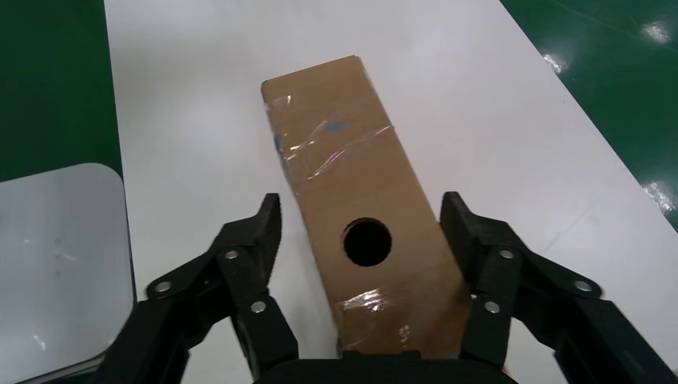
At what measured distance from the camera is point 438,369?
7.1cm

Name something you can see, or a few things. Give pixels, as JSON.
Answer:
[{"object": "box", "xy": [344, 152]}]

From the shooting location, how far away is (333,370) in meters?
0.071

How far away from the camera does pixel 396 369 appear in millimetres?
71
